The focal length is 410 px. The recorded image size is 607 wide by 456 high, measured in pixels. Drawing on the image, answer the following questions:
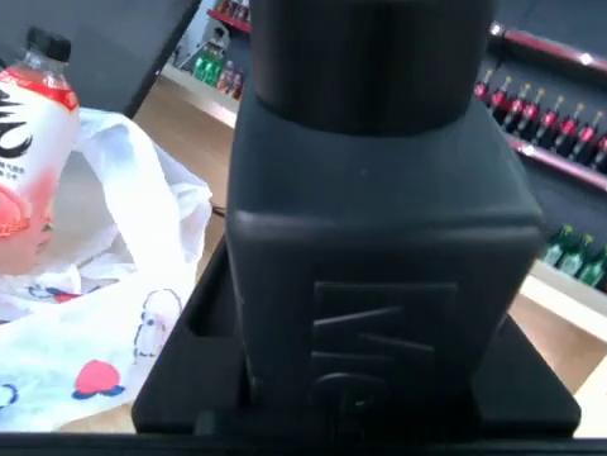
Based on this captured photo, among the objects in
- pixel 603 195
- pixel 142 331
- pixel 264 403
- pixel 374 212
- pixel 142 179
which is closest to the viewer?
pixel 374 212

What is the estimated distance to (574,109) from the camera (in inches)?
69.07

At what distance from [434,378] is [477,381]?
12 mm

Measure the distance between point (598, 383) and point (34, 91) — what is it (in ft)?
1.821

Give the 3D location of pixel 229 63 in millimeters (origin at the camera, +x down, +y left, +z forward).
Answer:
(-832, 378, 2093)

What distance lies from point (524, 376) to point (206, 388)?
2.16 inches

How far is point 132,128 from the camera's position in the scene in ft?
1.355

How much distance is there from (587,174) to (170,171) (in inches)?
68.68

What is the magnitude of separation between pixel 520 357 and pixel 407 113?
52mm

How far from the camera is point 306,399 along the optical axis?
0.069 meters

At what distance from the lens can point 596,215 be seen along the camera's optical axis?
5.986ft

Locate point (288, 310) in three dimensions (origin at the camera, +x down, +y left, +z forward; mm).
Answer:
(11, 2, 55)

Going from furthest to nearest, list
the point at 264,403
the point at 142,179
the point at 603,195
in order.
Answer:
the point at 603,195, the point at 142,179, the point at 264,403

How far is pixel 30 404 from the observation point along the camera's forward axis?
0.250 m

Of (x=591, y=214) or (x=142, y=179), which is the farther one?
(x=591, y=214)

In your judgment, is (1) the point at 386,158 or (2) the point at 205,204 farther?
(2) the point at 205,204

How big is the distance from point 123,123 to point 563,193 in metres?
2.004

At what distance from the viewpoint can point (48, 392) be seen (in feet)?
0.844

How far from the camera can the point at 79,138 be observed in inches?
15.79

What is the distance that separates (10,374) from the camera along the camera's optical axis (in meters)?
0.255

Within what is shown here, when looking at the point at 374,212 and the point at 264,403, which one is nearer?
the point at 374,212

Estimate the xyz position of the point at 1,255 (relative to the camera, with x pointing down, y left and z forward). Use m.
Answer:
(0.024, 0.266, 0.360)

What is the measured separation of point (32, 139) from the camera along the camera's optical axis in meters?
0.327
